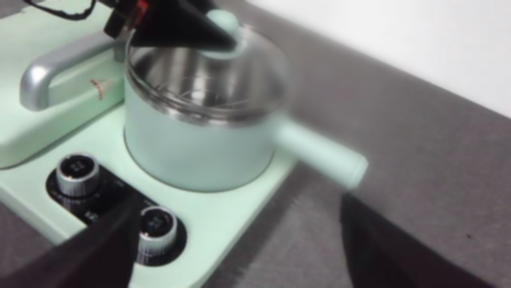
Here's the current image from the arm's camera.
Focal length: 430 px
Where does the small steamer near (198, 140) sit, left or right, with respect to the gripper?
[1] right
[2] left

2

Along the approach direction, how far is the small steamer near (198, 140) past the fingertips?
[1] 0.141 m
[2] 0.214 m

2

